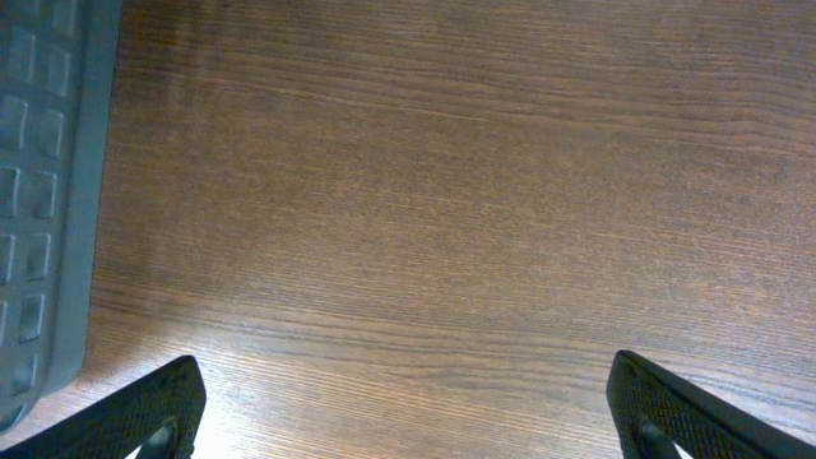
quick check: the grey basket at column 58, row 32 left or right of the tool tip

left

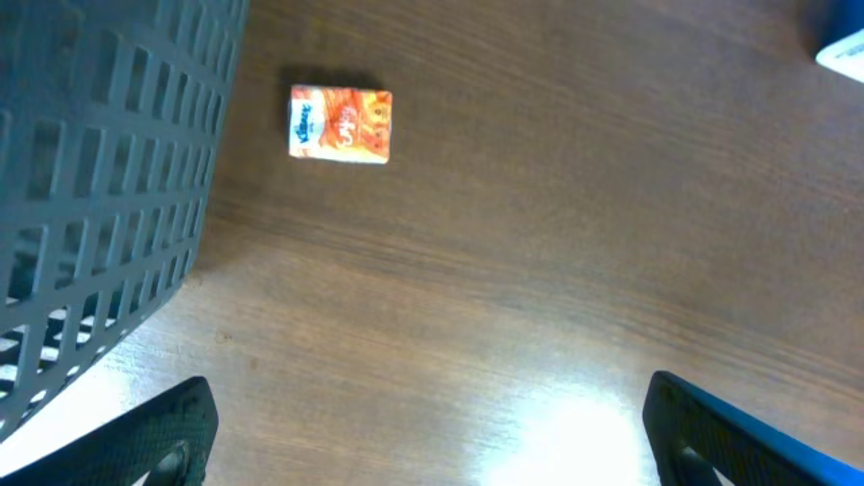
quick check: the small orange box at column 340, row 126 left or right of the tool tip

left

